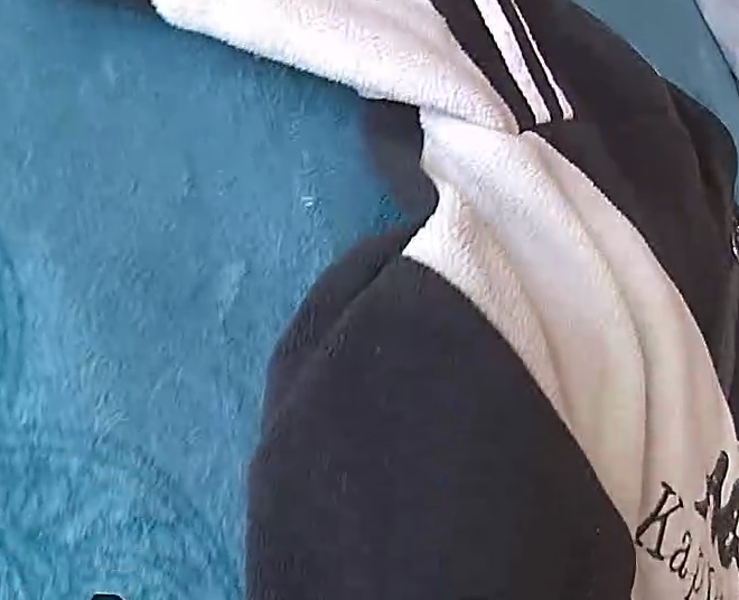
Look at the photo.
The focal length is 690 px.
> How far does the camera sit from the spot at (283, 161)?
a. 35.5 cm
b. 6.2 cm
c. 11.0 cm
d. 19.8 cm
d. 19.8 cm
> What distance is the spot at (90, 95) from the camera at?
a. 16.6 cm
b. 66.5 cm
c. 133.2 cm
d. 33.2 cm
a. 16.6 cm
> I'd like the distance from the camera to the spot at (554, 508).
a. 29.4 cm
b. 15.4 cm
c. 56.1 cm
b. 15.4 cm
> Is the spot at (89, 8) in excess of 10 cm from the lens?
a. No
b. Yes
b. Yes
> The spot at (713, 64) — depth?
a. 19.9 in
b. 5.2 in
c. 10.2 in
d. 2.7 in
a. 19.9 in
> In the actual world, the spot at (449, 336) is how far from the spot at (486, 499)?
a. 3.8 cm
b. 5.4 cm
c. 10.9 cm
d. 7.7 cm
a. 3.8 cm
